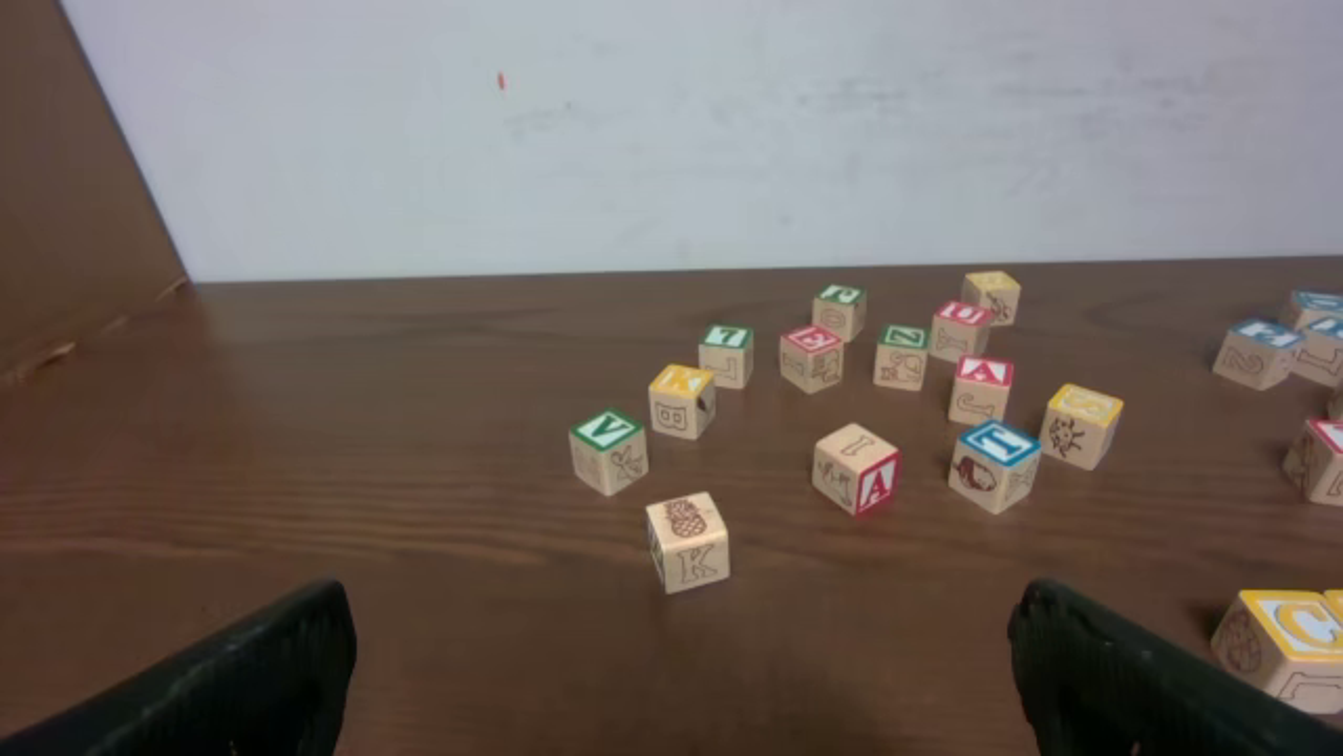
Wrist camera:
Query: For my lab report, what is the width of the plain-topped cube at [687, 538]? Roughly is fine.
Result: ~33 mm
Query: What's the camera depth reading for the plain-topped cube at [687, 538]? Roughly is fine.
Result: ~294 mm
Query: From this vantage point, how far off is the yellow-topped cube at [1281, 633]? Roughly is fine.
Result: ~238 mm
